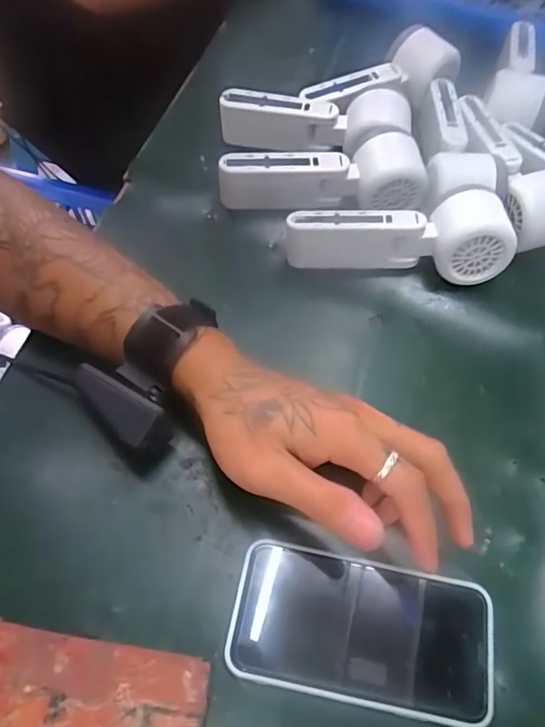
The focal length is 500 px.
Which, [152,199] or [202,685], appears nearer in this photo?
[202,685]

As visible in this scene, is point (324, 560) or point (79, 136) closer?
point (324, 560)

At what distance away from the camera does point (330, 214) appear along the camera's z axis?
38.2 centimetres

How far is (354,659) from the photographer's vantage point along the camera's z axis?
0.264 meters

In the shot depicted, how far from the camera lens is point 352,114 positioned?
17.29 inches

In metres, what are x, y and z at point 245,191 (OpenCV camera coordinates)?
(-0.022, -0.138, 0.411)

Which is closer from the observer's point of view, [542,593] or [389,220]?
[542,593]

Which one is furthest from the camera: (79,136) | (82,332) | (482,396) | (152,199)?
(79,136)

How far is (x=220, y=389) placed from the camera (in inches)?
11.36

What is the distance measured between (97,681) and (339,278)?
12.11 inches

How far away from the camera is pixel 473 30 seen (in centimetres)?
55.4

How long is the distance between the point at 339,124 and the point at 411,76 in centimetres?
9.3

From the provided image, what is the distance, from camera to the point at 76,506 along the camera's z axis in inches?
12.20

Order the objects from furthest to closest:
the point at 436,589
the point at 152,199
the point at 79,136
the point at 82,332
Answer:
the point at 79,136 > the point at 152,199 > the point at 82,332 > the point at 436,589

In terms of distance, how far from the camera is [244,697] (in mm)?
261

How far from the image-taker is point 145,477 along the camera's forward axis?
32.1cm

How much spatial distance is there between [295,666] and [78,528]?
152mm

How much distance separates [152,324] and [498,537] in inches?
9.99

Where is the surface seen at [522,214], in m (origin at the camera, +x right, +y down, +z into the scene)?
(0.195, -0.115, 0.395)

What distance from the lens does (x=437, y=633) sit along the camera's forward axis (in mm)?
273

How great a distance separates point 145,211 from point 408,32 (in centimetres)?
28.8

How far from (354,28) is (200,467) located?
0.498 meters

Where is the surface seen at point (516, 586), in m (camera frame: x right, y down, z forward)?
(0.148, 0.136, 0.295)
